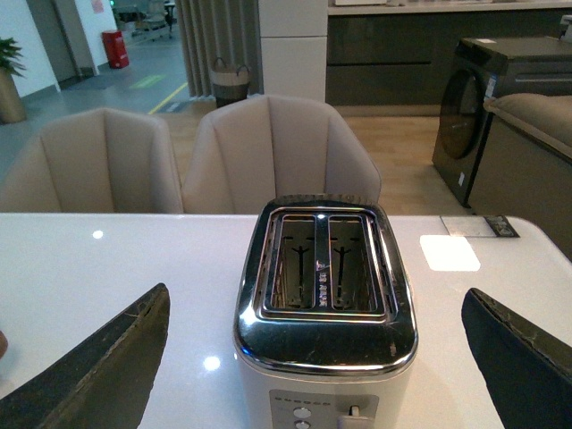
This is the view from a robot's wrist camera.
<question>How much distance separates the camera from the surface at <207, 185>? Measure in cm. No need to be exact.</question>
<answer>85 centimetres</answer>
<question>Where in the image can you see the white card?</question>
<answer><450, 253></answer>
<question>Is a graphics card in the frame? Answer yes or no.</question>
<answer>no</answer>
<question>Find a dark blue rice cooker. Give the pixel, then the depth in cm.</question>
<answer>can't see any dark blue rice cooker</answer>
